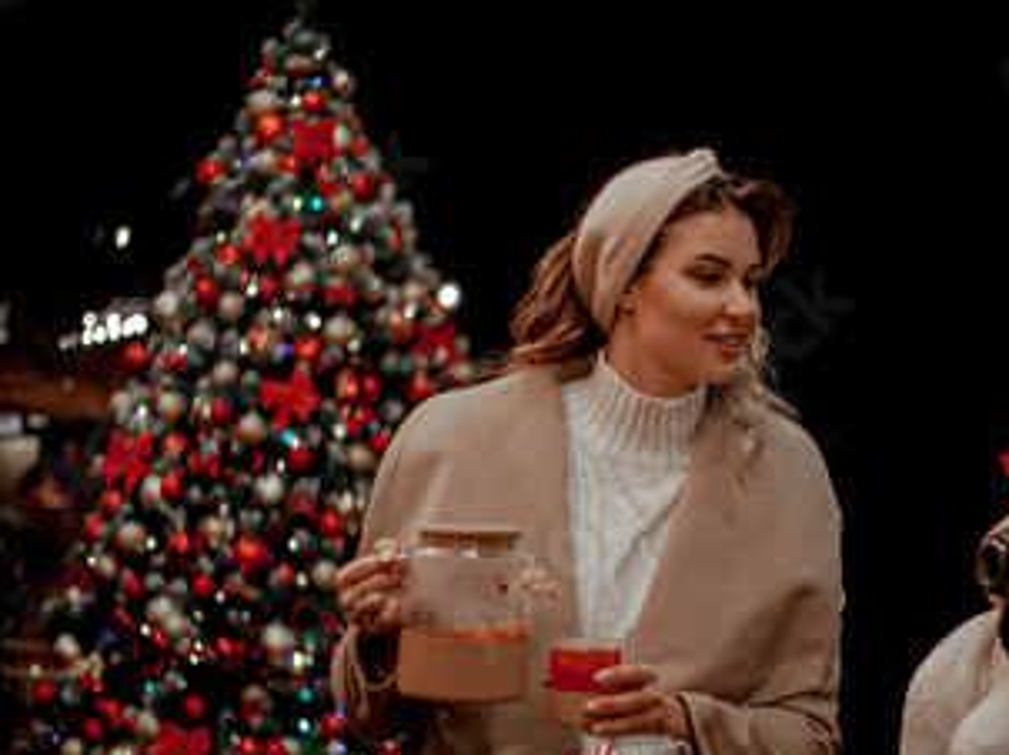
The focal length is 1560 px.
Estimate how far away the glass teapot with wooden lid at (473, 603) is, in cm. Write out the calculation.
Edge pixels: (473, 526), (473, 703)
True size ≈ 21.4 cm
Size in pixels = 703 − 526 = 177 px
Depth = focal length × true size ÷ size in pixels = 1560 × 21.4 ÷ 177 = 188.6 cm
